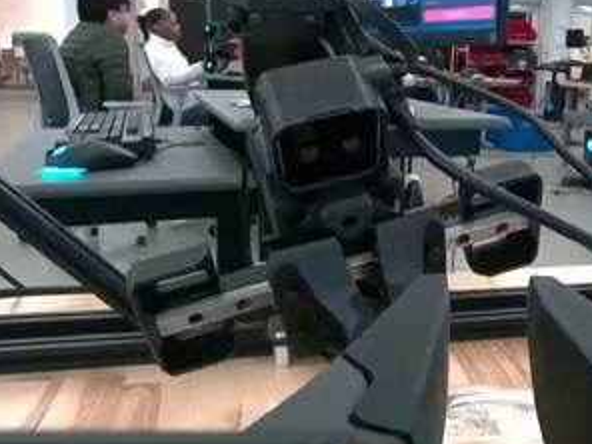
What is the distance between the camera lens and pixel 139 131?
3.793 ft

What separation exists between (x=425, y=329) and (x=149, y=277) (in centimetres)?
21.3

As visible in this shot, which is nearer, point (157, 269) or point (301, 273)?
point (301, 273)

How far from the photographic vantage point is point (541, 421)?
92mm

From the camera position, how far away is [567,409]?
0.259 feet

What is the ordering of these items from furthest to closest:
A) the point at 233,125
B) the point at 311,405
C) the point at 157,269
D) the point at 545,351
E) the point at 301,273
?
the point at 233,125 > the point at 157,269 > the point at 301,273 > the point at 545,351 > the point at 311,405

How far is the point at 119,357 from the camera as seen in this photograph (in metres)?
0.568

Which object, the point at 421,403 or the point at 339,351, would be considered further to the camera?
the point at 339,351

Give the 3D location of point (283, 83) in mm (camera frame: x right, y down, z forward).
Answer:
(-5, -57, 270)

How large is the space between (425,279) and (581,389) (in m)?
0.034

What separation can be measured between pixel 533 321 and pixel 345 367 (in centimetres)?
3.5

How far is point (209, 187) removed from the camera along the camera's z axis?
95.3cm

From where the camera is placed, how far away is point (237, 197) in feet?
3.162

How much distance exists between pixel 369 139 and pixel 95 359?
37.8 cm

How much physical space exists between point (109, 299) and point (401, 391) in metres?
0.516

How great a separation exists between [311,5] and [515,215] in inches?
5.32

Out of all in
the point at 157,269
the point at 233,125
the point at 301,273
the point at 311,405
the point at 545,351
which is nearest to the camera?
the point at 311,405

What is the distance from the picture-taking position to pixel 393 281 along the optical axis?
26.2cm

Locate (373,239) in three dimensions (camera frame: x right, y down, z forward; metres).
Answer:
(0.034, 0.007, 0.285)

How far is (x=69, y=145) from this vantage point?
1002 mm

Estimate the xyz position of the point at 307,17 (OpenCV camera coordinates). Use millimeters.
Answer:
(5, -95, 301)

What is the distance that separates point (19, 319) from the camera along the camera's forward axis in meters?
0.617
